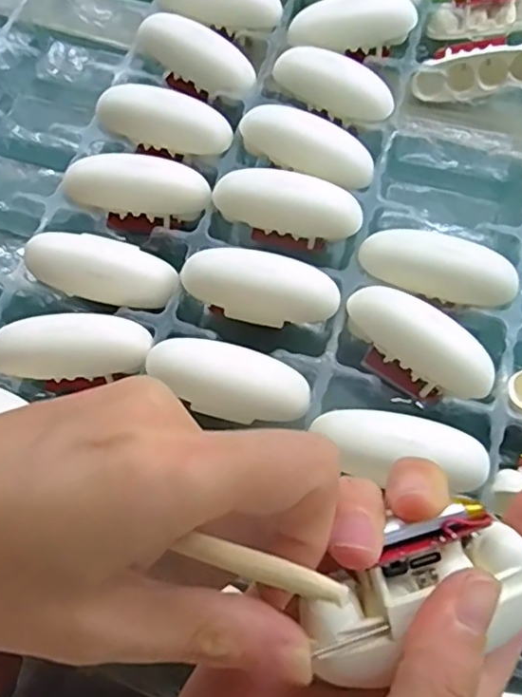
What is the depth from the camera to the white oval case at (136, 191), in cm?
28.9
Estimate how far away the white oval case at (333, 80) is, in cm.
31.0
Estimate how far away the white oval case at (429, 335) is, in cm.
25.9
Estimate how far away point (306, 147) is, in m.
0.286
